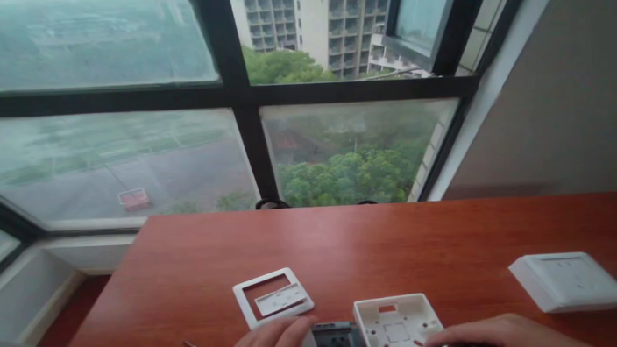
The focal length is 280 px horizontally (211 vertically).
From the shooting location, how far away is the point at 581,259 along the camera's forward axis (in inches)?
13.10

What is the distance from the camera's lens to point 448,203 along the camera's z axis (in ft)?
1.702

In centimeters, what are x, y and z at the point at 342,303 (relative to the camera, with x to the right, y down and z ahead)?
(4.4, 22.0, 32.0)

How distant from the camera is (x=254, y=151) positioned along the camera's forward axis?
0.782m

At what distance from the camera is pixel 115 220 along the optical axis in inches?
40.93

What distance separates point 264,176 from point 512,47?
646mm

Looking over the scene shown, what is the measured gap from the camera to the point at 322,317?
30.4cm

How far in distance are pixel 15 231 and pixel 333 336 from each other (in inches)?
51.89

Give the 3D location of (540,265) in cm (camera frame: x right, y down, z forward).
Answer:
(30.0, 15.6, 32.9)

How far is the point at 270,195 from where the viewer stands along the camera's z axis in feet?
2.884

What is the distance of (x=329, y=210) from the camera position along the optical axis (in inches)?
20.31

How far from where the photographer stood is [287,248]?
16.36 inches

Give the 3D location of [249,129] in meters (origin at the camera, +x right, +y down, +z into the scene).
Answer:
(-0.144, -0.137, 0.731)

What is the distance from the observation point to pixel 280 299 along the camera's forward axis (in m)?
0.328
